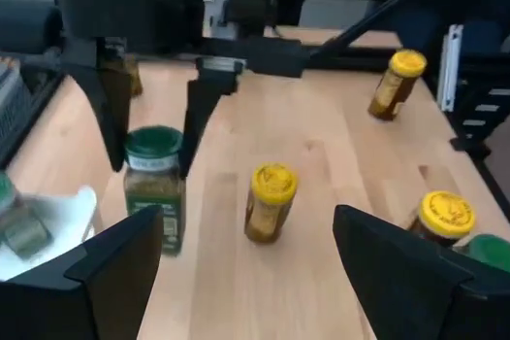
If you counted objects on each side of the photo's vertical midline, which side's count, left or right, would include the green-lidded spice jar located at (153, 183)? Left.
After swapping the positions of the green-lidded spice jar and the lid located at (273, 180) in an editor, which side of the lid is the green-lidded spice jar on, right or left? Right.
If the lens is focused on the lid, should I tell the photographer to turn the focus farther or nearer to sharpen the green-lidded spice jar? Nearer.
